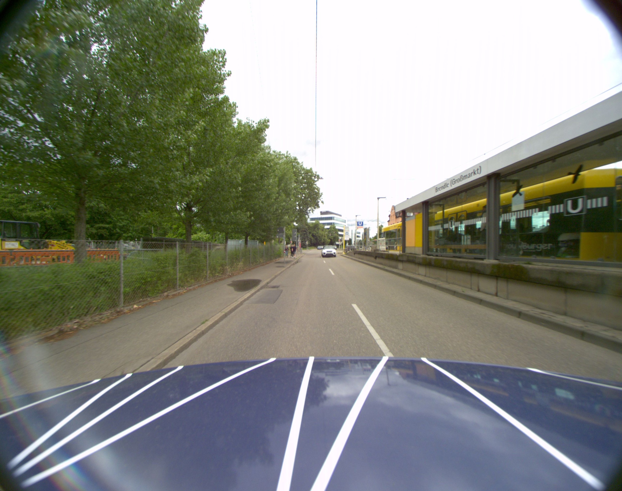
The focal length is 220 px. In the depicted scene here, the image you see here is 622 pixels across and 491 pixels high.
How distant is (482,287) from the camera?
6.00 meters

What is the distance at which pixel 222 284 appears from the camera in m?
9.32

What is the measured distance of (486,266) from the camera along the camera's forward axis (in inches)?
231

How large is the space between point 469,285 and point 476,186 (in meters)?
2.90

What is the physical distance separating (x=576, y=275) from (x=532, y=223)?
4.06 feet

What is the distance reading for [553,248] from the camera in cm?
649

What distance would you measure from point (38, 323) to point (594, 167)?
11.3 meters

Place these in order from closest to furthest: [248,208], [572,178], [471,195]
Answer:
[572,178]
[471,195]
[248,208]

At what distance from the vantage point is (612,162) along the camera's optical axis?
179 inches

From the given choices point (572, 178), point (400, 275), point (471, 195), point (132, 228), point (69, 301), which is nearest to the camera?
point (69, 301)

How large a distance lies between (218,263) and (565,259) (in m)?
12.1

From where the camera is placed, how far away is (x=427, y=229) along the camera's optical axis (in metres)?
9.21

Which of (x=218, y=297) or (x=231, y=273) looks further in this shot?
(x=231, y=273)

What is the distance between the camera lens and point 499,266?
5.60m

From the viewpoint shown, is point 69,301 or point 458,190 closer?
point 69,301

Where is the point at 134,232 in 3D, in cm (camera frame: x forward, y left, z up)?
(3468, 2822, 240)

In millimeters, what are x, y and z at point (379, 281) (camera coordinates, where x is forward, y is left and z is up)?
(10046, -3114, -1535)

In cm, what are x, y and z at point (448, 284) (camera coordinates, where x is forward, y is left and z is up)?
(753, -469, -126)

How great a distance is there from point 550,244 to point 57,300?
12204mm

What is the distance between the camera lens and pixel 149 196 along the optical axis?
19.3 feet

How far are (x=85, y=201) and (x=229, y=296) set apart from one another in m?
4.56

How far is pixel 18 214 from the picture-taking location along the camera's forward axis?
80.6 feet
